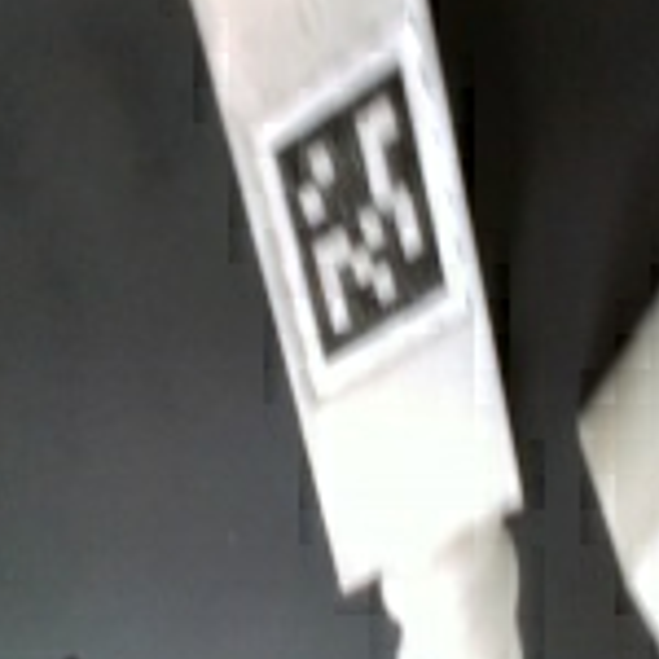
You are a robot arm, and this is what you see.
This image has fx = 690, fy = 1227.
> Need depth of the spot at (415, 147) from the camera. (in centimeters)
The spot at (415, 147) sits about 9.9 centimeters away.
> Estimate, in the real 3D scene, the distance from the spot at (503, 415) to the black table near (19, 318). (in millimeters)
Roughly 97 millimeters.
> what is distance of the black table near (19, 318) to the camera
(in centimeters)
14.2 centimeters.
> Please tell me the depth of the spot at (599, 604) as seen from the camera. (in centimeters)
Approximately 14.2 centimeters.
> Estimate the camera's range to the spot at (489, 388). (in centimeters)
Depth: 10.4 centimeters.
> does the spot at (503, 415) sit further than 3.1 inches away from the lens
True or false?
true
